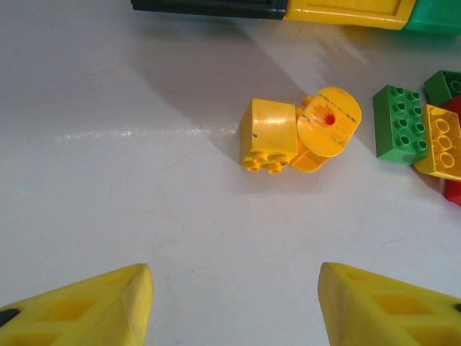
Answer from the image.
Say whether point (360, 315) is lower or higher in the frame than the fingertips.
lower
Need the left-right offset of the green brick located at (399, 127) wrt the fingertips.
right by 133 mm
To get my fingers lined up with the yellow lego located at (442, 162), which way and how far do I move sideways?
right by 165 mm
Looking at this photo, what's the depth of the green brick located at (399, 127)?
226 mm
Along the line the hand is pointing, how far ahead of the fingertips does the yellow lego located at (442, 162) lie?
136 mm
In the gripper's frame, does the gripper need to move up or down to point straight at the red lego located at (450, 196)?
down
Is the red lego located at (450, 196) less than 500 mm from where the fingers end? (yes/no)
yes
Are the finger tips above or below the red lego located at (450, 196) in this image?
below
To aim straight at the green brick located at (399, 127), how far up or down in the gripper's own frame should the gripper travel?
up by 7 mm
